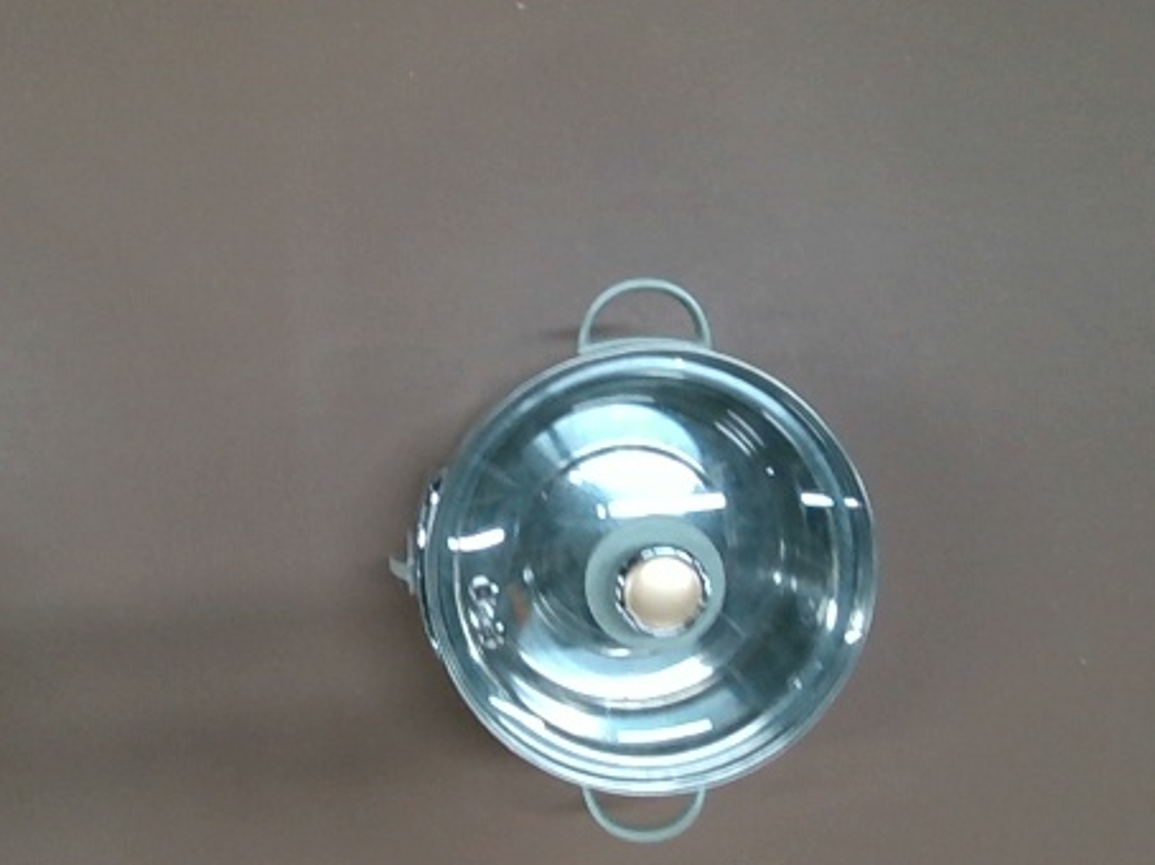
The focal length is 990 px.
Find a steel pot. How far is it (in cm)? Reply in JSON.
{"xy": [637, 568], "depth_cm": 46.9}
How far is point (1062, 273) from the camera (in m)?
0.627
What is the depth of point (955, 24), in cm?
61.5
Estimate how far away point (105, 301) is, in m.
0.638
